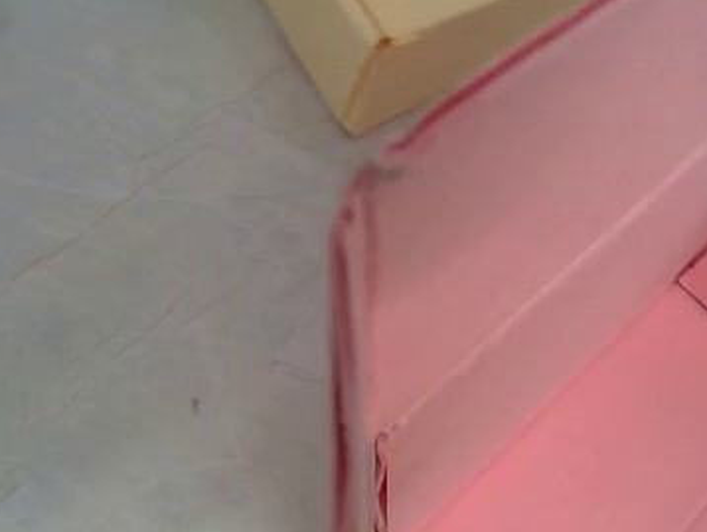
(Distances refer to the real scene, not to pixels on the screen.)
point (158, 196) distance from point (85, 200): 2 cm
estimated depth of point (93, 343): 20 cm
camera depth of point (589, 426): 22 cm
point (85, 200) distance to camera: 21 cm
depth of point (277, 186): 22 cm
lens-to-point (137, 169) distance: 22 cm
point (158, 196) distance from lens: 22 cm
